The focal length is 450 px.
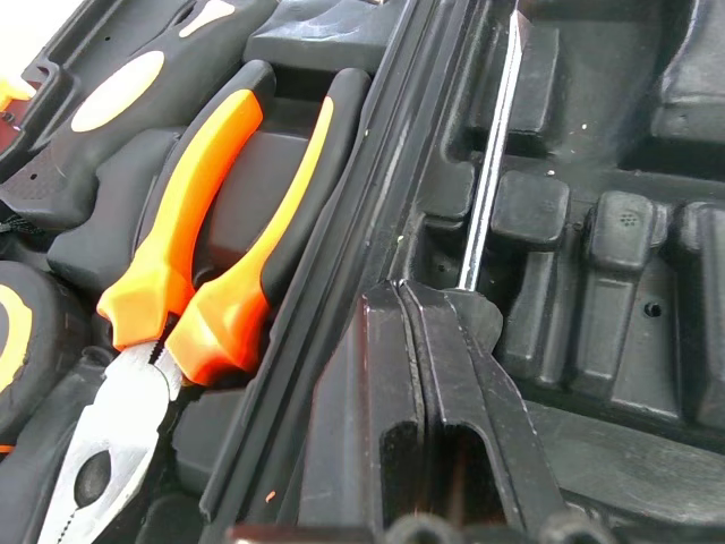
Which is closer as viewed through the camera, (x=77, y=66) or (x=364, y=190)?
(x=364, y=190)

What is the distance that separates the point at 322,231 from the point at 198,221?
0.130 feet

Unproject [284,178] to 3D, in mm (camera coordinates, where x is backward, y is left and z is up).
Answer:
(-124, 22, 26)

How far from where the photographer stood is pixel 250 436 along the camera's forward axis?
88 mm

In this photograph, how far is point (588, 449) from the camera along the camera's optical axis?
8.8 cm

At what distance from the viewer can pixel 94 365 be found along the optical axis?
11.5cm

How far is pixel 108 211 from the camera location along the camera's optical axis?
0.131 metres

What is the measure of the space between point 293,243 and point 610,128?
10.1 centimetres

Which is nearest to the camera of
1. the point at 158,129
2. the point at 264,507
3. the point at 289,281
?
the point at 264,507

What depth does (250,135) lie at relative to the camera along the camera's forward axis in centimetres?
13.6

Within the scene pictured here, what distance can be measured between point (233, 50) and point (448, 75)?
0.083 m

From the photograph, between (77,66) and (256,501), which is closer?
(256,501)

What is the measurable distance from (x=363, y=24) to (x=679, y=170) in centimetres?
10.2

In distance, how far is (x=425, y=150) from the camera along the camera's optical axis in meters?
0.114

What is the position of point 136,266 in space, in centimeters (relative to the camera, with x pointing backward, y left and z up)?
(-11.4, 5.8, 0.2)

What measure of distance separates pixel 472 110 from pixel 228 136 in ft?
0.234

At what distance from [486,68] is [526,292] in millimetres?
75

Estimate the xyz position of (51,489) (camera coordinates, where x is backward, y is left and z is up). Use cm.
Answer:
(-9.9, 7.0, -4.9)

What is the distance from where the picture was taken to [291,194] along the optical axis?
115 mm

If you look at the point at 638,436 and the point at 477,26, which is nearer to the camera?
the point at 638,436

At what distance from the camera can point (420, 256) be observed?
107 millimetres

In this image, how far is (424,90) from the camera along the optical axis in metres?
0.120

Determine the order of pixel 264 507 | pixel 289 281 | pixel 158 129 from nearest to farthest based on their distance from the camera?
1. pixel 264 507
2. pixel 289 281
3. pixel 158 129
